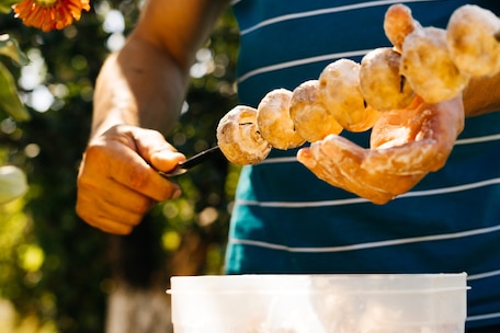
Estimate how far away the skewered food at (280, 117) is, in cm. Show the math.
Edge pixels: (271, 91), (286, 149)
Real size ≈ 7.8 cm
Size in pixels = √((286 - 271)² + (149 - 91)²) = 60 px
Focal length ≈ 890 px
Distance from the camera = focal length · real size / size in pixels = 890 · 7.8 / 60 = 115.7 cm
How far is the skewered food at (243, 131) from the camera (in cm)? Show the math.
Edge pixels: (243, 105), (243, 165)
Real size ≈ 8.2 cm
Size in pixels = 165 - 105 = 60 px
Distance from the camera = focal length · real size / size in pixels = 890 · 8.2 / 60 = 121.6 cm
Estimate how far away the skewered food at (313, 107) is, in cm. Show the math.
Edge pixels: (297, 87), (324, 138)
Real size ≈ 7.0 cm
Size in pixels = √((324 - 297)² + (138 - 87)²) = 58 px
Distance from the camera = focal length · real size / size in pixels = 890 · 7.0 / 58 = 107.4 cm
